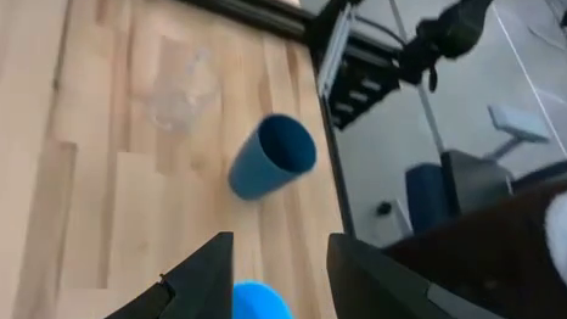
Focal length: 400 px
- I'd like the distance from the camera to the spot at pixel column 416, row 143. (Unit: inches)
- The camera is 91.1 in from the spot at pixel column 416, row 143.
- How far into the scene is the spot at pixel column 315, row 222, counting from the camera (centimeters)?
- It's about 54.6 cm away.
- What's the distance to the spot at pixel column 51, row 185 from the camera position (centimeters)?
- The depth is 37.3 cm.
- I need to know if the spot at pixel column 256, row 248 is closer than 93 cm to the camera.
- Yes.
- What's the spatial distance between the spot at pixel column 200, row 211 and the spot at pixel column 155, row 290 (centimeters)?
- 39.6 cm or so.
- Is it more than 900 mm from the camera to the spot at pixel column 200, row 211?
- No.
